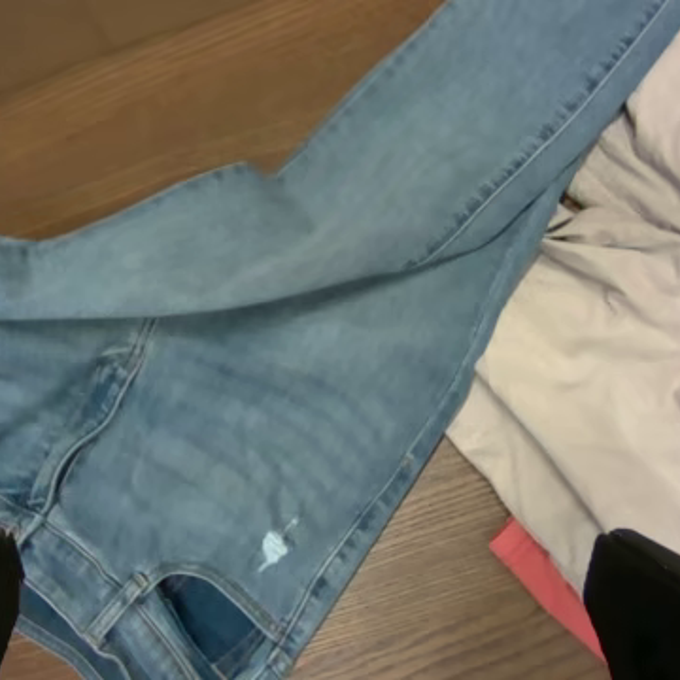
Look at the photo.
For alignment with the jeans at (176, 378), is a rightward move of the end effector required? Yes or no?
no

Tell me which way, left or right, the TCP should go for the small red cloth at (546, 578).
Right.

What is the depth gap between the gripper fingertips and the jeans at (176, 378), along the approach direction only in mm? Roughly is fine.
Something like 334 mm.

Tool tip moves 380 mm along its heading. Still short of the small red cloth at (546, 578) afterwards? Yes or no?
no

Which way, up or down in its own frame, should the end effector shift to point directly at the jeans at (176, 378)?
It's down.

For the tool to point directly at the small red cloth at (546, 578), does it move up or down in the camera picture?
Needs to go down.

